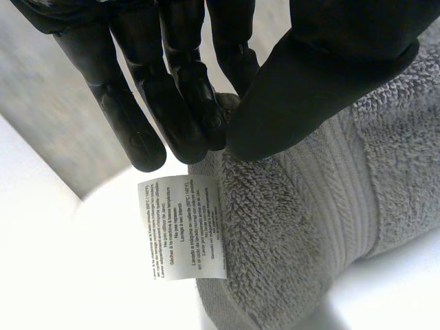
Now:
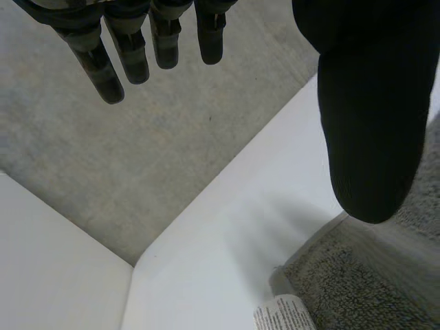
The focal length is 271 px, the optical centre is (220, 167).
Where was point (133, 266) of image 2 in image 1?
[80, 199]
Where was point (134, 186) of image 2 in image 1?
[97, 134]
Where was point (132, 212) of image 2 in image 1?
[90, 155]
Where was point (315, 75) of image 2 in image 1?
hidden
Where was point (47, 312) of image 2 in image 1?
[9, 214]
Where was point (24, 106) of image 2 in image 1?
[9, 38]
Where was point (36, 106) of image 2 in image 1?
[21, 41]
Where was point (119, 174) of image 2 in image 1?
[86, 121]
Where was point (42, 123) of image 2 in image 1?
[24, 57]
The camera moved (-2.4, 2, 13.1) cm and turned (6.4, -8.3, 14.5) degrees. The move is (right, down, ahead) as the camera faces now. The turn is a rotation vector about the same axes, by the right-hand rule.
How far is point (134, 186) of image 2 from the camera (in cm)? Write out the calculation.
Same point in image 1: (97, 134)
Lens distortion: small
With the camera's turn undone = (97, 134) rotated by (-6.4, 8.3, -14.5) degrees = (141, 190)
Shift in x = 141 − 134 = 7 px, too small to triangulate
Estimated depth ≈ 58.3 cm
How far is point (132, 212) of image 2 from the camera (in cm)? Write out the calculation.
Same point in image 1: (90, 155)
Lens distortion: small
With the camera's turn undone = (90, 155) rotated by (-6.4, 8.3, -14.5) degrees = (139, 211)
Shift in x = 139 − 132 = 7 px, too small to triangulate
Estimated depth ≈ 59.4 cm
